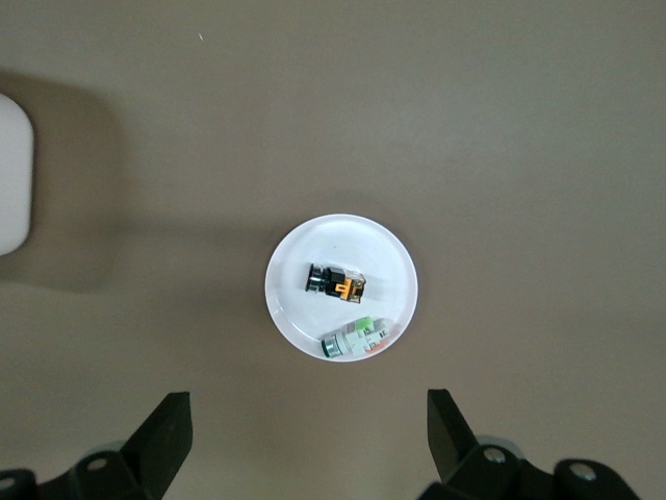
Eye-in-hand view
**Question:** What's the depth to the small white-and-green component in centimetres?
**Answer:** 47.8cm.

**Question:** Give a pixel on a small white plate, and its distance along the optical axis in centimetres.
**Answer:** [386, 268], 48.7cm

